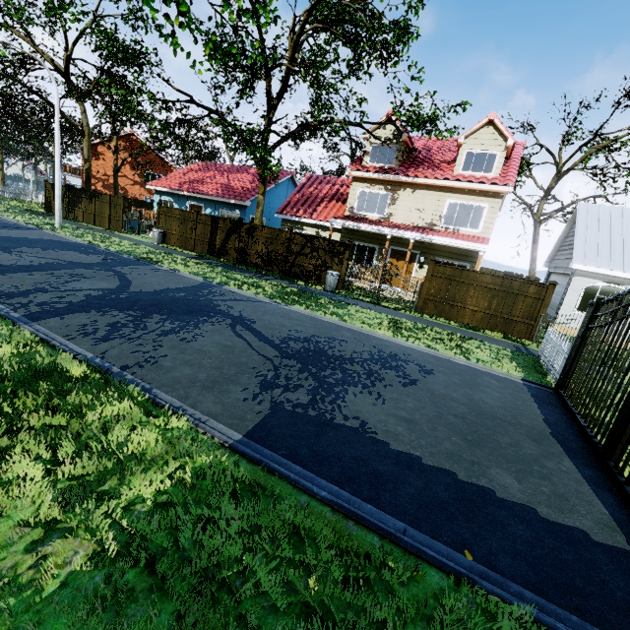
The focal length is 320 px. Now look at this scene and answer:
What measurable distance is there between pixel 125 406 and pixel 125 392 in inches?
15.3

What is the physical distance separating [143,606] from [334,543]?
62.6 inches

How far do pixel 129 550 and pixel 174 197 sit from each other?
28.1 metres

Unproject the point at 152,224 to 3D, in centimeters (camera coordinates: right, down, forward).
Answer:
(-1083, -599, 2094)

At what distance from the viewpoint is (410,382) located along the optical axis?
274 inches

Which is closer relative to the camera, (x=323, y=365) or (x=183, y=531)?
(x=183, y=531)

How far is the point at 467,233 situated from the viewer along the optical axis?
16.3 metres

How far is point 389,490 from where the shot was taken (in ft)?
12.4

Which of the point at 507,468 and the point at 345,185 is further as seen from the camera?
the point at 345,185

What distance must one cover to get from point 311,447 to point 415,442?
1688 millimetres

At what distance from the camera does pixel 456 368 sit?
8.45 meters

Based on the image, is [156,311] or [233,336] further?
[156,311]

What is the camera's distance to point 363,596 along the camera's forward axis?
2.49m

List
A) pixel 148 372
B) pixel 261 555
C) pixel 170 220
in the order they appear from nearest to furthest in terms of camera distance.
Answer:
1. pixel 261 555
2. pixel 148 372
3. pixel 170 220

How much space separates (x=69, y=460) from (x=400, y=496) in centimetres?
353

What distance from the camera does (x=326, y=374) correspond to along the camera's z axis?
6535mm

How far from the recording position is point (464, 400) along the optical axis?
21.6 feet

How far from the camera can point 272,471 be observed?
3.69m

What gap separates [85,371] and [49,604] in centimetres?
362

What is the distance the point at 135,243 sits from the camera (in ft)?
61.1

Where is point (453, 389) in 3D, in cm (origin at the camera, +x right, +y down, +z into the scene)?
(309, 166, 705)

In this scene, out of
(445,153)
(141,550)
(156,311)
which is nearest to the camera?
(141,550)

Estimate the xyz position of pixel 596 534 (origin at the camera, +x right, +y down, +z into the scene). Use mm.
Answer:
(3313, 2582, 3713)
